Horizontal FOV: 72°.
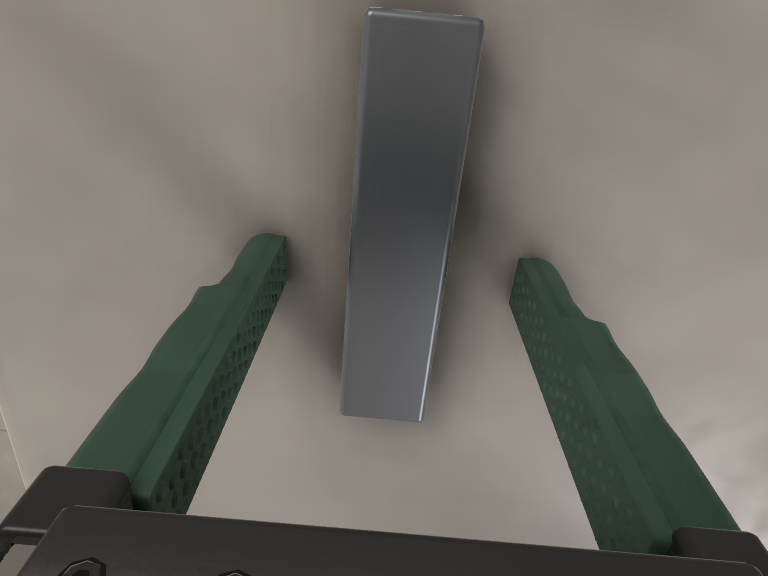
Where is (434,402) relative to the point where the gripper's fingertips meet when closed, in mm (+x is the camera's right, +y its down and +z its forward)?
(13, 47, 24)

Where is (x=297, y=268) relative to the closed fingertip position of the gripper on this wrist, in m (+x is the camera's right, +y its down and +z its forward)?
(-0.033, -0.001, 0.001)

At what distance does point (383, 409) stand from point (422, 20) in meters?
0.113

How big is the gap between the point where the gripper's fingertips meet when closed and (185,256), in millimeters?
69

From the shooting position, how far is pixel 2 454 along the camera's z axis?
1.295 meters

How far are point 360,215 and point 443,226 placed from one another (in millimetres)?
22

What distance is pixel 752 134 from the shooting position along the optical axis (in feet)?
0.478

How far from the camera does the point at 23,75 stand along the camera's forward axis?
14.5cm

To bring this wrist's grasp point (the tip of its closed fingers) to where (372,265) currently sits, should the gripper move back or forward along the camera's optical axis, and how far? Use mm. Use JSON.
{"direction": "back", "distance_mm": 20}

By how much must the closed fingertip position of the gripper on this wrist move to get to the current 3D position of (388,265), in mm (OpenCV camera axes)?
(-4, -1, -20)

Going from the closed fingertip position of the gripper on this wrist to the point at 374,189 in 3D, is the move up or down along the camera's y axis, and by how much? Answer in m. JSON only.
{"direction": "up", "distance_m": 0.020}

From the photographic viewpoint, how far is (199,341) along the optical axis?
10.8 centimetres

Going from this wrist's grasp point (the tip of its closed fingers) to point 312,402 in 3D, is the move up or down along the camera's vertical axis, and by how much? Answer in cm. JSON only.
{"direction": "down", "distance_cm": 4.8}

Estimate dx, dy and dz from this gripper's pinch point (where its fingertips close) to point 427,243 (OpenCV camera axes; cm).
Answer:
(0.7, -0.6, -2.4)

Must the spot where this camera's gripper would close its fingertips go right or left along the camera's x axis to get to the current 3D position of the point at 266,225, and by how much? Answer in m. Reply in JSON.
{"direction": "left", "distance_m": 0.041}

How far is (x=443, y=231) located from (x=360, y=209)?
23mm

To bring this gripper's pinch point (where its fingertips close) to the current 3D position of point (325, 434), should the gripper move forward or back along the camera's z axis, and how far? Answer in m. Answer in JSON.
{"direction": "forward", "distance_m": 0.033}

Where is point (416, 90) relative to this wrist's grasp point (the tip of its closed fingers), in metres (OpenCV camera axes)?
(0.003, -0.041, -0.042)

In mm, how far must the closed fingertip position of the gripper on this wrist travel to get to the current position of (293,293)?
36

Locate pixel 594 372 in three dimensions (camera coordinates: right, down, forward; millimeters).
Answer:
(44, 18, 110)
